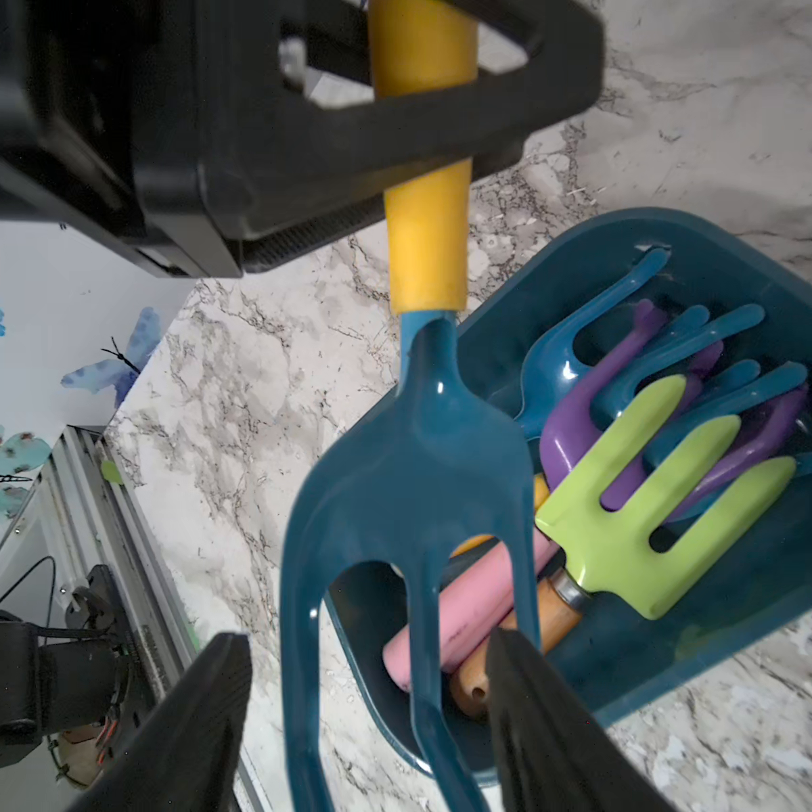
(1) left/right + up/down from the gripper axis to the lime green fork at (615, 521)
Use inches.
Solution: Right: 4.7 inches; down: 2.0 inches
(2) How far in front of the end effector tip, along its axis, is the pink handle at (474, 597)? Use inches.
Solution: 3.9 inches
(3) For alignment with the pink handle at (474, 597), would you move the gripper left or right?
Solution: Right
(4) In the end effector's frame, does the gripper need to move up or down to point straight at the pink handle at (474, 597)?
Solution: Down
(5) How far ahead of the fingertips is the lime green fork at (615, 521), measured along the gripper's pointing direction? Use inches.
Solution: 4.1 inches
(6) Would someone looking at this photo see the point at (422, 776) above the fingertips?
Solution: No
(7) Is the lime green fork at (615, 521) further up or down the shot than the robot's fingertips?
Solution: Up
